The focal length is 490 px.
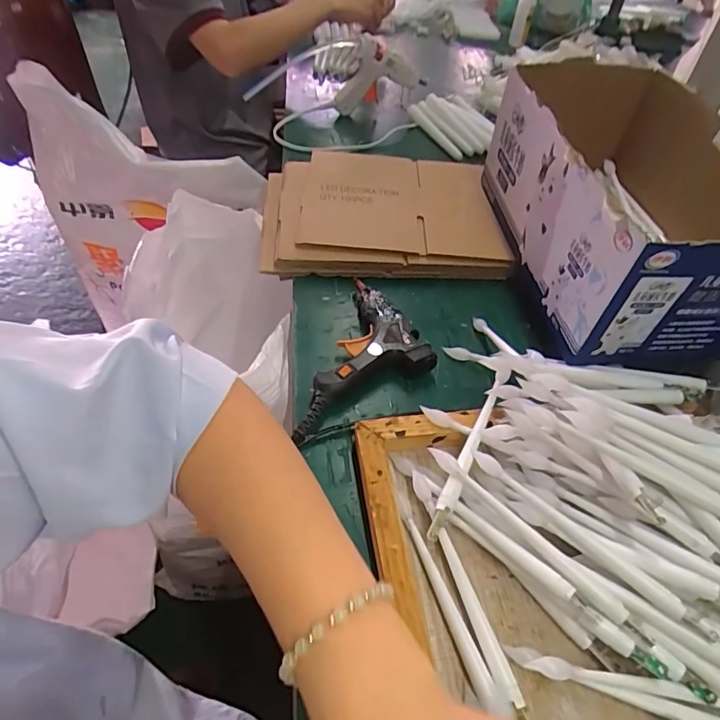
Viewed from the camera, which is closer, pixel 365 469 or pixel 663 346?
pixel 365 469

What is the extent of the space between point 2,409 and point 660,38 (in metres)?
1.548

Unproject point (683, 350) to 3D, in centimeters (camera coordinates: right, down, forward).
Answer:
(27.6, -0.8, 42.2)

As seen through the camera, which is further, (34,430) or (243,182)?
(243,182)

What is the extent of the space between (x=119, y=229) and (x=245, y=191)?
267mm

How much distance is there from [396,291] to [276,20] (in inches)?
25.53

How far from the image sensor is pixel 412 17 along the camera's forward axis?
1184 millimetres

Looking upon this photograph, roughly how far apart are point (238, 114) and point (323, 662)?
1.164 meters

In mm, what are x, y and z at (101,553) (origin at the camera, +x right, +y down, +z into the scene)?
(-367, 275, 701)

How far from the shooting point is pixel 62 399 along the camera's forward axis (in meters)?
0.208

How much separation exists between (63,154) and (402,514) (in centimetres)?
83.6

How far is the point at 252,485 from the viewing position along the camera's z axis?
24.3 cm

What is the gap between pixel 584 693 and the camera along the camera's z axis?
0.276 m

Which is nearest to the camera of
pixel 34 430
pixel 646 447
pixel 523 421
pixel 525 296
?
pixel 34 430

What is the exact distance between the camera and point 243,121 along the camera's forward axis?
1146 mm

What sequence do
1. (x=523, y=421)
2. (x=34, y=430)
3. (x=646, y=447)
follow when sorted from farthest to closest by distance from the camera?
(x=523, y=421) > (x=646, y=447) > (x=34, y=430)

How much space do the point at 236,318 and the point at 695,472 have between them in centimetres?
58.1

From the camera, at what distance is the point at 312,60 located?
89.8 centimetres

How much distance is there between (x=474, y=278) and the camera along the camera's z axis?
514 mm

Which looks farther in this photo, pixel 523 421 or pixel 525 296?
pixel 525 296

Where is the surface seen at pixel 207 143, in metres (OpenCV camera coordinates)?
(-0.364, -0.518, 1.180)

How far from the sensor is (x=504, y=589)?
1.018 ft

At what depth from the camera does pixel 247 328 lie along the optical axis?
28.84 inches
